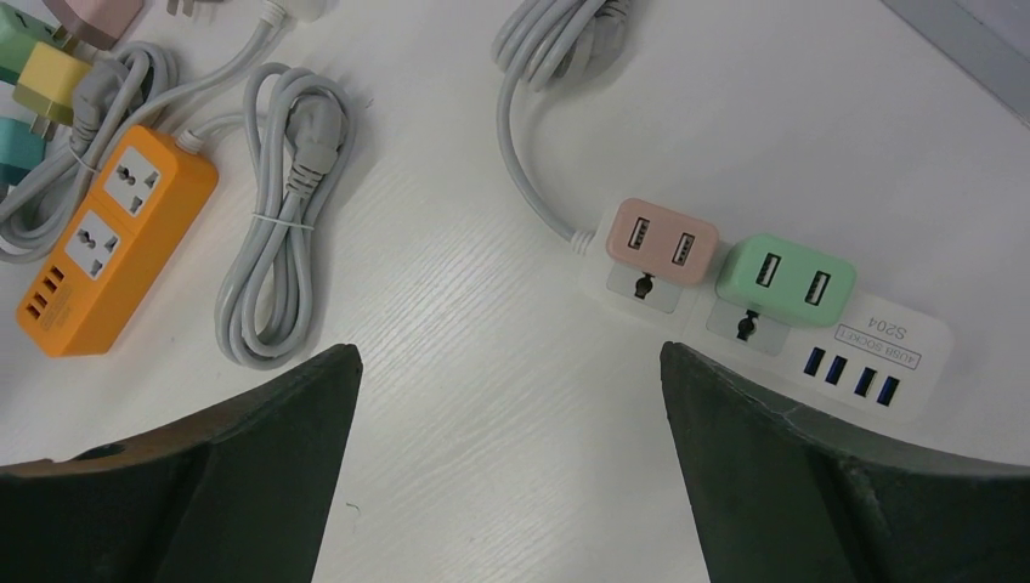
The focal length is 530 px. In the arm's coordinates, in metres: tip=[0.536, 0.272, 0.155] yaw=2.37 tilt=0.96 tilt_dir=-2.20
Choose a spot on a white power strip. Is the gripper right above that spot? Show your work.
White power strip: pixel (867, 363)
Going straight down, the gripper lands at: (562, 338)
Error right in the picture ~ 0.137 m
Error up in the picture ~ -0.009 m
Picture right, in the arm's axes = (cos(yaw), sin(yaw)) = (cos(2.37), sin(2.37)) = (-0.717, 0.697)
Picture up, in the arm's axes = (-sin(yaw), cos(yaw)) = (-0.697, -0.717)
Move = error right * picture right + error up * picture up = 0.137 * (-0.717, 0.697) + (-0.009) * (-0.697, -0.717) = (-0.092, 0.102) m
New position = tip + move = (0.536, 0.272) + (-0.092, 0.102) = (0.444, 0.374) m
Distance to move = sqrt((-0.092)**2 + 0.102**2) = 0.137 m
Lined up (within 0.02 m)? 0.137 >= 0.02, so no
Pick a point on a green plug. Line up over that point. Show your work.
Green plug: pixel (785, 279)
Going straight down, the gripper lands at: (562, 338)
Error right in the picture ~ 0.092 m
Error up in the picture ~ 0.025 m
Picture right, in the arm's axes = (cos(yaw), sin(yaw)) = (cos(2.37), sin(2.37)) = (-0.717, 0.697)
Picture up, in the arm's axes = (-sin(yaw), cos(yaw)) = (-0.697, -0.717)
Move = error right * picture right + error up * picture up = 0.092 * (-0.717, 0.697) + 0.025 * (-0.697, -0.717) = (-0.083, 0.046) m
New position = tip + move = (0.536, 0.272) + (-0.083, 0.046) = (0.453, 0.318) m
Distance to move = sqrt((-0.083)**2 + 0.046**2) = 0.095 m
Lined up before the move (within 0.02 m)? 0.095 >= 0.02, so no
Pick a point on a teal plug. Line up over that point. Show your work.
Teal plug: pixel (23, 146)
Going straight down, the gripper lands at: (562, 338)
Error right in the picture ~ -0.374 m
Error up in the picture ~ 0.132 m
Picture right, in the arm's axes = (cos(yaw), sin(yaw)) = (cos(2.37), sin(2.37)) = (-0.717, 0.697)
Picture up, in the arm's axes = (-sin(yaw), cos(yaw)) = (-0.697, -0.717)
Move = error right * picture right + error up * picture up = -0.374 * (-0.717, 0.697) + 0.132 * (-0.697, -0.717) = (0.176, -0.355) m
New position = tip + move = (0.536, 0.272) + (0.176, -0.355) = (0.712, -0.083) m
Distance to move = sqrt(0.176**2 + (-0.355)**2) = 0.396 m
Lined up before the move (within 0.02 m)? 0.396 >= 0.02, so no
